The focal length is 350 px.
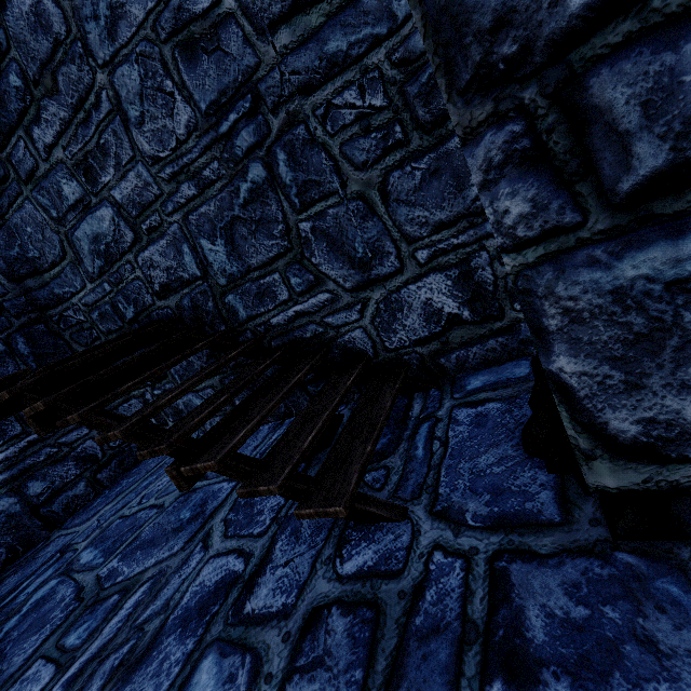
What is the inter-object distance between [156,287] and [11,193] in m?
2.26

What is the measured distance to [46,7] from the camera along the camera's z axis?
309cm

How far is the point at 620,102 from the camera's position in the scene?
900 millimetres

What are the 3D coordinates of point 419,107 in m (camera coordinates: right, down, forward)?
(0.51, -1.65, 2.40)

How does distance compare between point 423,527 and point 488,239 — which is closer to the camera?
point 423,527

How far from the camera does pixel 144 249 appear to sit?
3834 mm

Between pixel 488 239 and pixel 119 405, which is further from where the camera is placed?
pixel 119 405

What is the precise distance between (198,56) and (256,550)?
374 centimetres

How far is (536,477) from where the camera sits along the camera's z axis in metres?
1.71

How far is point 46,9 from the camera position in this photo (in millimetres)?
3094

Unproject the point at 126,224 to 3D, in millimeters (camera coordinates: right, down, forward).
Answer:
(-2387, -1326, 3771)

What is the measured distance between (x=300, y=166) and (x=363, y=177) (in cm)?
55

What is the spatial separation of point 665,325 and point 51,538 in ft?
19.5

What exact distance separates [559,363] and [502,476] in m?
0.84

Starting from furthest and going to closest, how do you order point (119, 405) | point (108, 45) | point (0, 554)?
point (119, 405), point (0, 554), point (108, 45)

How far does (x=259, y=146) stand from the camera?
2908 millimetres

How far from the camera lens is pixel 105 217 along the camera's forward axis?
3846mm

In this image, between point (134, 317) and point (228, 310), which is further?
point (134, 317)

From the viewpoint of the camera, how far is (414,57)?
229 cm

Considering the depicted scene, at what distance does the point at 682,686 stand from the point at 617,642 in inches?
5.9

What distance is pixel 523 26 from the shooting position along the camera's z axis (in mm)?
908

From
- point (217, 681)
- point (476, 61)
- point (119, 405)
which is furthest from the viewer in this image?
point (119, 405)

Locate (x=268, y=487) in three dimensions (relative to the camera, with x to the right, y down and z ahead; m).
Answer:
(-0.43, 0.79, 1.92)
